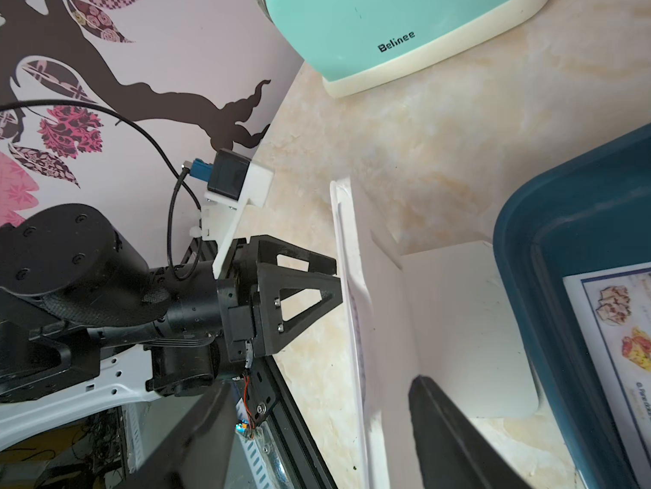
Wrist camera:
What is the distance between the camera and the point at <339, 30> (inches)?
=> 12.7
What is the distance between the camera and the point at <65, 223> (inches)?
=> 7.0
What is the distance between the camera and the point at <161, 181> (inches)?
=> 22.4
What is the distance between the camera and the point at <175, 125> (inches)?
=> 20.6
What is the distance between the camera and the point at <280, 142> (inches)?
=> 20.8
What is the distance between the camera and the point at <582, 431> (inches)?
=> 7.6
